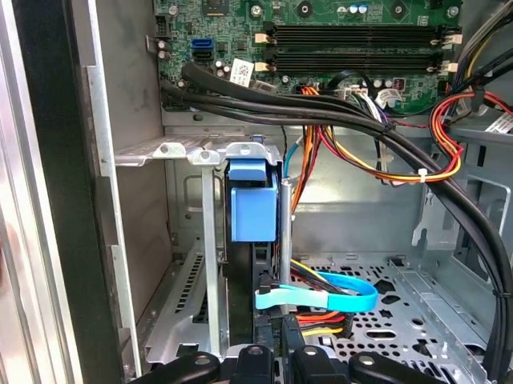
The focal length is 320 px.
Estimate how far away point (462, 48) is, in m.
0.262
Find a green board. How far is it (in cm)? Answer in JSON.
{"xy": [234, 30], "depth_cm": 25.4}
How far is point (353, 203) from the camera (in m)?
0.314
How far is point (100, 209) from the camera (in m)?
0.136
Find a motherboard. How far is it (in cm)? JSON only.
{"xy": [298, 43], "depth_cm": 25.3}
